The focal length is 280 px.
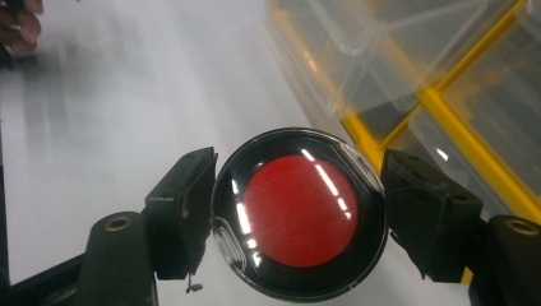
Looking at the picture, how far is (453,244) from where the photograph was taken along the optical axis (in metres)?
0.067

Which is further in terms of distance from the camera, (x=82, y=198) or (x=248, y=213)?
(x=82, y=198)

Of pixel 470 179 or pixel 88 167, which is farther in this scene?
pixel 88 167

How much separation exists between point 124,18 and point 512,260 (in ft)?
1.490

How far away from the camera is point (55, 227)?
0.248 m

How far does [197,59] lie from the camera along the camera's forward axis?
0.356 meters

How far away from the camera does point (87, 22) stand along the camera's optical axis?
1.198 feet

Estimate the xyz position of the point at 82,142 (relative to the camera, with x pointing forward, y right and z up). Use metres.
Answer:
(0.287, -0.196, 0.011)

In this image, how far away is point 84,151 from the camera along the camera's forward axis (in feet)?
0.929

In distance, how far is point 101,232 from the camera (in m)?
0.063

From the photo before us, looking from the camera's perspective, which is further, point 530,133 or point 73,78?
point 73,78

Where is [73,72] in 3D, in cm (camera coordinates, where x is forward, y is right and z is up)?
(32.6, -23.3, 9.6)

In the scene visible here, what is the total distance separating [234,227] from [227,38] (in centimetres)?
35.3

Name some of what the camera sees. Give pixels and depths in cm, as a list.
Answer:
- round red-centred container (300,213): 7.8 cm

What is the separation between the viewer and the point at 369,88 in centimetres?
26.0

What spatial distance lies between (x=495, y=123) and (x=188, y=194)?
198 millimetres

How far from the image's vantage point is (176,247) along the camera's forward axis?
0.224 feet

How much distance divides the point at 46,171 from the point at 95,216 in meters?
0.071
